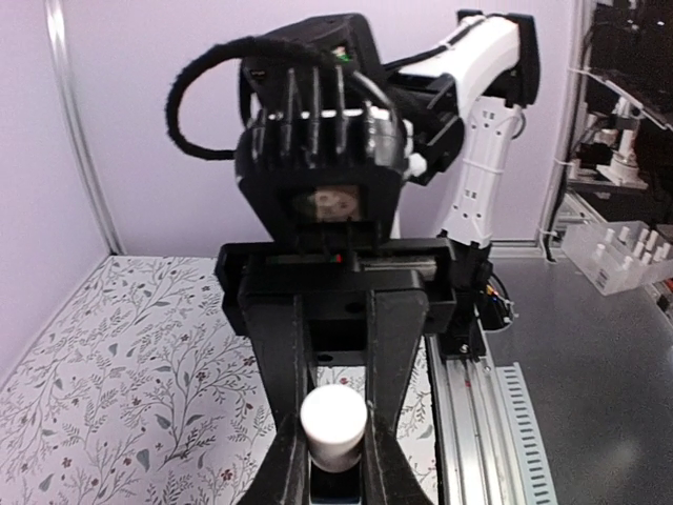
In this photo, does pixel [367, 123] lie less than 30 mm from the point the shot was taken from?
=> No
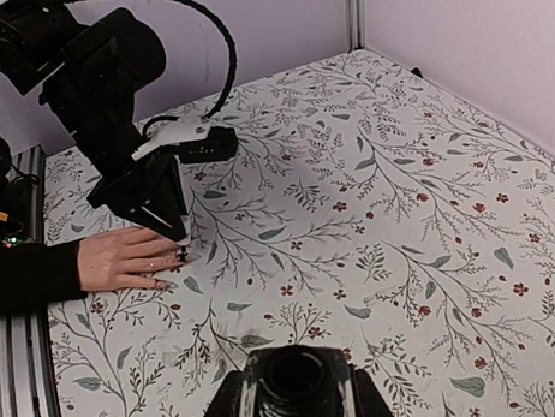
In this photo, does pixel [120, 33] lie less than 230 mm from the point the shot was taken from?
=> No
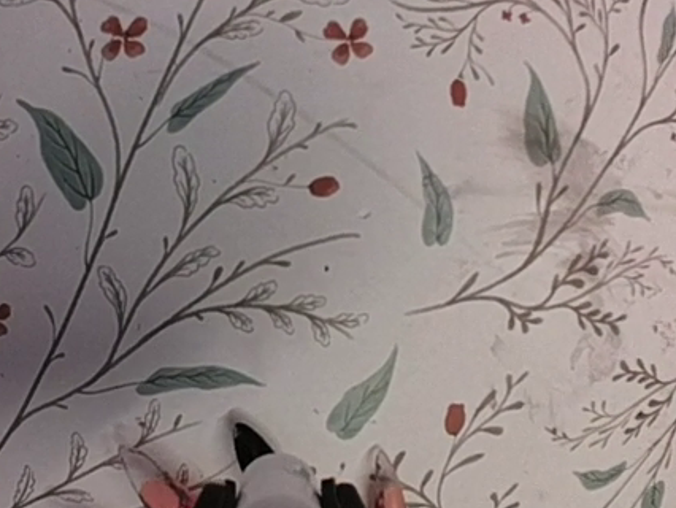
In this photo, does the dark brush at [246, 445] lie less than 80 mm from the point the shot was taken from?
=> No
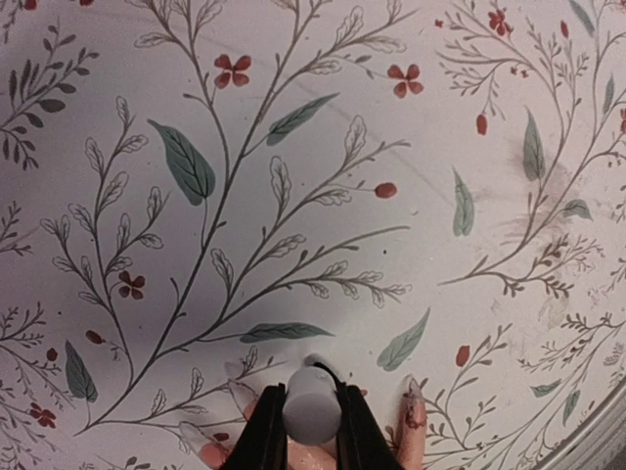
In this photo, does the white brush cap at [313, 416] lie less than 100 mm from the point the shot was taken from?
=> Yes
